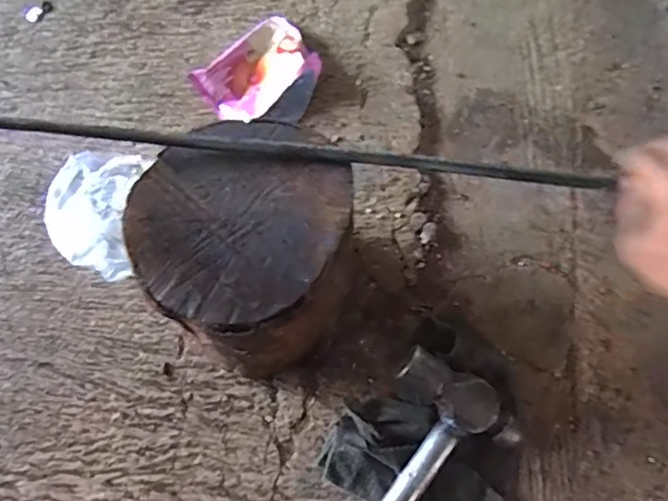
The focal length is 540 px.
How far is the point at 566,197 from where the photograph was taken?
64.8 centimetres

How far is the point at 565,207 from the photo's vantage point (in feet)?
2.113

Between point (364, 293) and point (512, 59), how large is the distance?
0.376 m

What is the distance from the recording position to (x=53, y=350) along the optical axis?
25.10 inches

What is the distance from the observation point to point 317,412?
0.578 meters

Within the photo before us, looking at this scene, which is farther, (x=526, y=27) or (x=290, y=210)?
(x=526, y=27)

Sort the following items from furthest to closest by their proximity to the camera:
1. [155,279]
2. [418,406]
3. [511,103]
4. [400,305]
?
[511,103] → [400,305] → [418,406] → [155,279]

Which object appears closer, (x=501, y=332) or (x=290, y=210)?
(x=290, y=210)

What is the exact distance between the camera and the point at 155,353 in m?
0.621

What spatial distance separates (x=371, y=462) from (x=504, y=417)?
14.0 centimetres

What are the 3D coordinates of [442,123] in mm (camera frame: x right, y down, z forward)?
(138, -162, 698)

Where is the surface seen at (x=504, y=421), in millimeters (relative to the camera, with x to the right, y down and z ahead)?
(168, 168, 532)

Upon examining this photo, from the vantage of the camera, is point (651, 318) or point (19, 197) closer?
point (651, 318)

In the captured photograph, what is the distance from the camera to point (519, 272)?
61.8 cm

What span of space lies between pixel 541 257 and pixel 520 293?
0.053m

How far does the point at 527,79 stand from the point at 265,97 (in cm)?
33.9

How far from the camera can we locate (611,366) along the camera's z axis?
1.904ft

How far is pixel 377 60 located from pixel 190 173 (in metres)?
0.373

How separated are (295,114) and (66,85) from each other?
345 mm

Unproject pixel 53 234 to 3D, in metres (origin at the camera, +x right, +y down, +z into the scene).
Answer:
(-0.329, -0.019, 0.629)

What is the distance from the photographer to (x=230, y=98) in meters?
0.722

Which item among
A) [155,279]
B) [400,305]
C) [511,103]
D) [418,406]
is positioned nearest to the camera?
[155,279]

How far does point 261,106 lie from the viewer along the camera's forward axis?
2.318 feet
